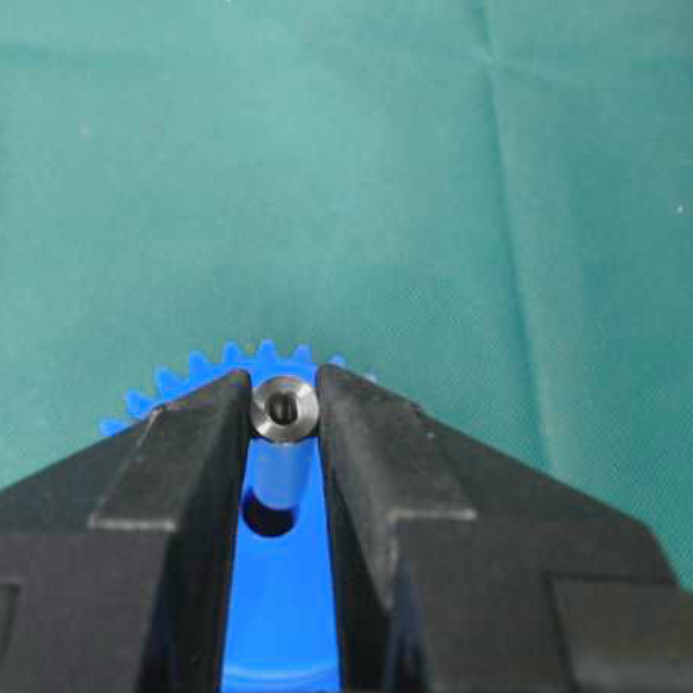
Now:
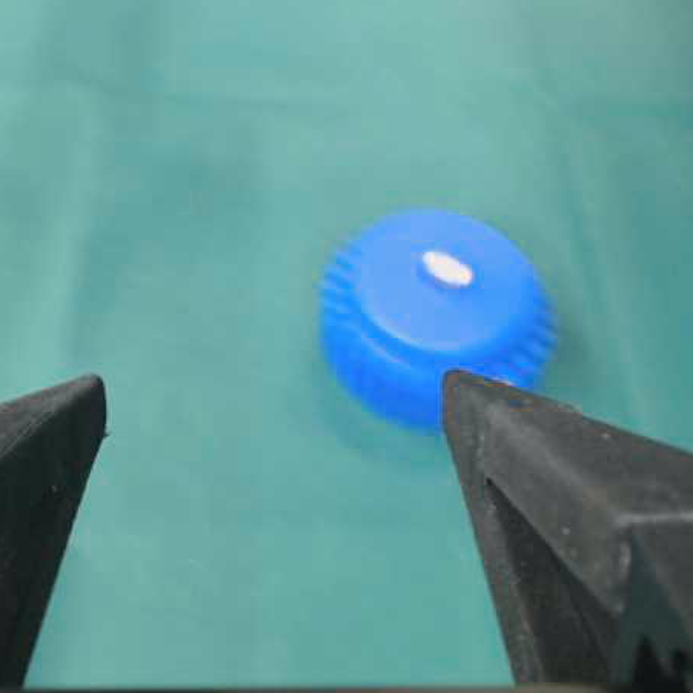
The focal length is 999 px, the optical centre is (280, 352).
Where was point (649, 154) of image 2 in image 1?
[631, 117]
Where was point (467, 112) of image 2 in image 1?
[340, 39]
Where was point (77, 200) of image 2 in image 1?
out of view
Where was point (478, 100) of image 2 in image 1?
[359, 12]
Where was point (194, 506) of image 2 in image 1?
out of view
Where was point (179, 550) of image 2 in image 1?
out of view
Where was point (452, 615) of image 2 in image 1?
out of view
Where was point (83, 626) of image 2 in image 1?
out of view
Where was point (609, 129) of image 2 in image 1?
[569, 67]
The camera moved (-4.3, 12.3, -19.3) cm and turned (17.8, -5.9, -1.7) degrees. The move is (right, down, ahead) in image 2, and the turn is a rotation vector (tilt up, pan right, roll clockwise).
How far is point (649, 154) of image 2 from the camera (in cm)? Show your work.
Match in image 1: (631, 117)
Lens distortion: small
Corrected for the turn = (631, 117) rotated by (-17.8, 5.9, 1.7) degrees = (745, 441)
Parallax in y = 441 - 154 = 287 px
Pixels from centre = 441 - 352 = 89 px
Depth = (focal length × move down - pixels from centre × move ahead) / parallax = (999 × 12.3 - 89 × (-19.3)) / 287 = (12287.7 - (-1717.7)) / 287 = 14005.4 / 287 = 48.8 cm
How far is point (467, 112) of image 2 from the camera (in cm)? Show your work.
Match in image 1: (340, 39)
Lens distortion: small
Corrected for the turn = (340, 39) rotated by (-17.8, 5.9, 1.7) degrees = (444, 361)
Parallax in y = 361 - 112 = 249 px
Pixels from centre = 361 - 352 = 9 px
Depth = (focal length × move down - pixels from centre × move ahead) / parallax = (999 × 12.3 - 9 × (-19.3)) / 249 = (12287.7 - (-173.7)) / 249 = 12461.4 / 249 = 50.0 cm
